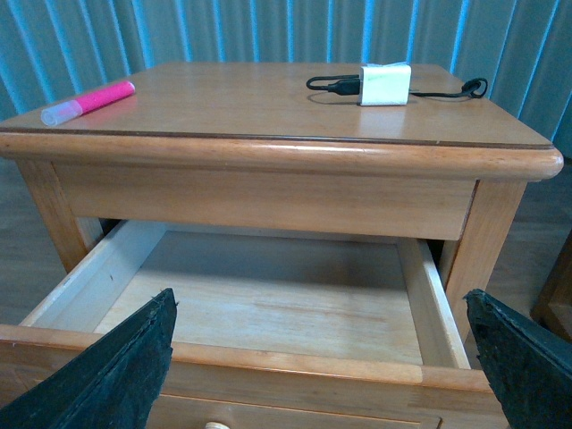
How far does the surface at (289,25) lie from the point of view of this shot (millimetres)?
1179 mm

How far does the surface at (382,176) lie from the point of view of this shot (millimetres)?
285 mm

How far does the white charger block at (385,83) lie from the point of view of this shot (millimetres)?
355 mm

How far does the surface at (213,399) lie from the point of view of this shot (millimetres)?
244 mm

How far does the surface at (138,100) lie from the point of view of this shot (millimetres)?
410 mm

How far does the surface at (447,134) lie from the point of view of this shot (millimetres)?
284 mm

